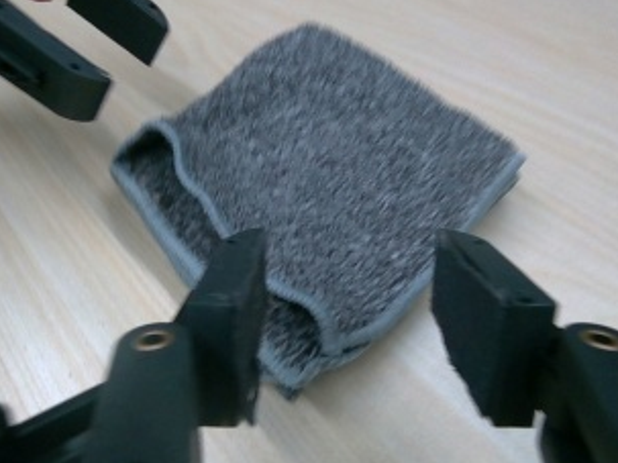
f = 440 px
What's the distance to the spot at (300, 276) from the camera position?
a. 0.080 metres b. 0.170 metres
b
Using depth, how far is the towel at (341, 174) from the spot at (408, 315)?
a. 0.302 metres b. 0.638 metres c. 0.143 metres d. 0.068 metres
d
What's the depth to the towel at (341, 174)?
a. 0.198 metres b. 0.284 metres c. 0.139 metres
a
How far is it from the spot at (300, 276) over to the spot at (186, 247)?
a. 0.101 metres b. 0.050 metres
b
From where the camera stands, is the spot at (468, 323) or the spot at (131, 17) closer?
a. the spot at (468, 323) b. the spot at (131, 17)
a
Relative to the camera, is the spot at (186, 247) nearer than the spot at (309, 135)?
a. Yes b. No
a
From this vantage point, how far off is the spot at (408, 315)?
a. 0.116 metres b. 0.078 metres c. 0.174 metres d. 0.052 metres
c
